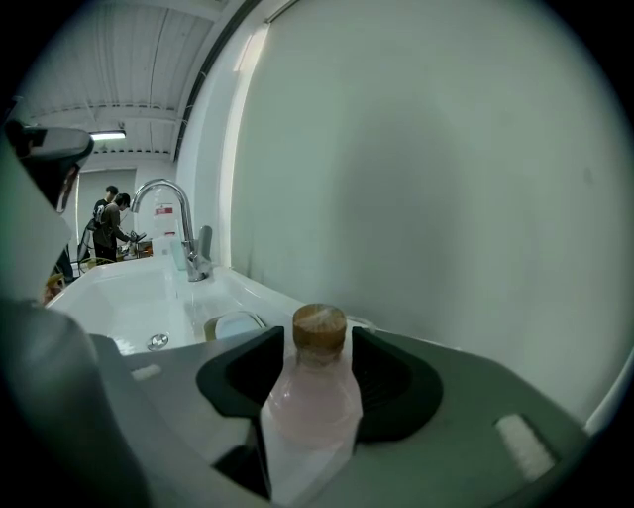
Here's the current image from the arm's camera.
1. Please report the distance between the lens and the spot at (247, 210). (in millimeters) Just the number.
516
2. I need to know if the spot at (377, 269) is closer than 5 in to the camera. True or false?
false
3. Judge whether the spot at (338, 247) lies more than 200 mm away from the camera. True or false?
true
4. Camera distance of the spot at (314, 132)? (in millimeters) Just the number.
303
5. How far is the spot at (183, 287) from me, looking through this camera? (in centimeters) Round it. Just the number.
31
